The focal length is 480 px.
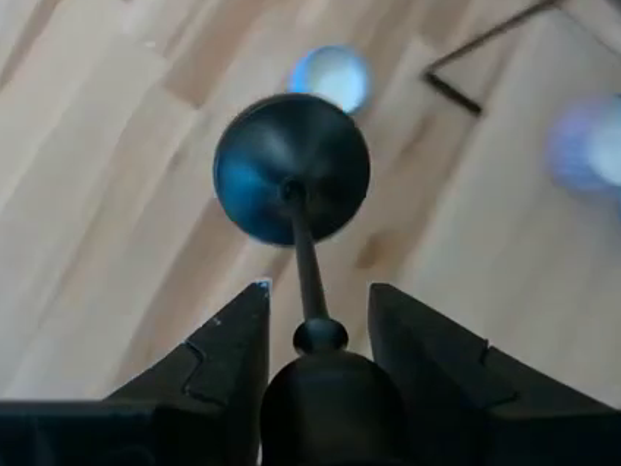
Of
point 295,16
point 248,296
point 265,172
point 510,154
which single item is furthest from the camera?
point 295,16

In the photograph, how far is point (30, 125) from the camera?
1.148 feet

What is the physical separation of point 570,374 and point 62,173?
40.1 cm

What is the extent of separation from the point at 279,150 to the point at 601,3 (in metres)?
0.517

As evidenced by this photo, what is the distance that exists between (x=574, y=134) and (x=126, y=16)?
338 millimetres

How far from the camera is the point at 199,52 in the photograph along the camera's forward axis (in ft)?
1.285

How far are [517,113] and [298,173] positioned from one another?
7.56 inches

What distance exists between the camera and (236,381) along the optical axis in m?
0.066

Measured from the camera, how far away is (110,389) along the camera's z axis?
0.377m

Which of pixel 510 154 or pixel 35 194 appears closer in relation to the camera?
pixel 510 154

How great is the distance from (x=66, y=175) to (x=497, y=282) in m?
0.325

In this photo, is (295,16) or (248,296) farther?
(295,16)

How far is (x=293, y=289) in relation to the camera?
42.6 cm

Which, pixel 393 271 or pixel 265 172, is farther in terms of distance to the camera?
pixel 393 271

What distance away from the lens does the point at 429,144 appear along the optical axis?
46.7cm

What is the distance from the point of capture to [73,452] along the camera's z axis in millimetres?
34

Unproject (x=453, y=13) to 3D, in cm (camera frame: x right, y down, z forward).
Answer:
(13.9, -21.4, 47.1)

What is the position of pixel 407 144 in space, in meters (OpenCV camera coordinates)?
(0.092, -0.084, 0.459)

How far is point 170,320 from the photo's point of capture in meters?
0.391

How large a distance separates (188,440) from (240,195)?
16.0 centimetres

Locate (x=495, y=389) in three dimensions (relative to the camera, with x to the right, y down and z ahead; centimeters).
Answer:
(2.4, 2.0, 6.3)

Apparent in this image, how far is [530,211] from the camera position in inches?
12.62

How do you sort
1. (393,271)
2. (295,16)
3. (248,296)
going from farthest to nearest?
(393,271) > (295,16) > (248,296)
